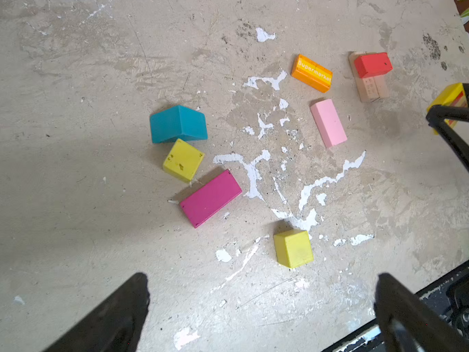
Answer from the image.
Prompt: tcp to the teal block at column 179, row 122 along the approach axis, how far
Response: 16.0cm

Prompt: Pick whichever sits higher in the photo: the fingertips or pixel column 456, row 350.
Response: The fingertips

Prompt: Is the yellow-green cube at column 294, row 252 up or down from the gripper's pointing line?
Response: Down

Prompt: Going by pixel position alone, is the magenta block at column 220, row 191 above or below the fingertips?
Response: Above

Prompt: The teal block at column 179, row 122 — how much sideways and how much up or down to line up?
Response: Left 8.0cm, then up 1.2cm

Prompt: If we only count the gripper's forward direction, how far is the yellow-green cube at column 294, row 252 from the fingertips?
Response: 11.4cm

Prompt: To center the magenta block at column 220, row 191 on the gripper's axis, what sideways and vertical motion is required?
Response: Left 4.1cm, then down 5.3cm

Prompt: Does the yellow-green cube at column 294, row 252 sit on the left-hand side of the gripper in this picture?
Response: No

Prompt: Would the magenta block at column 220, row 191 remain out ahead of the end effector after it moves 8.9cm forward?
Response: Yes

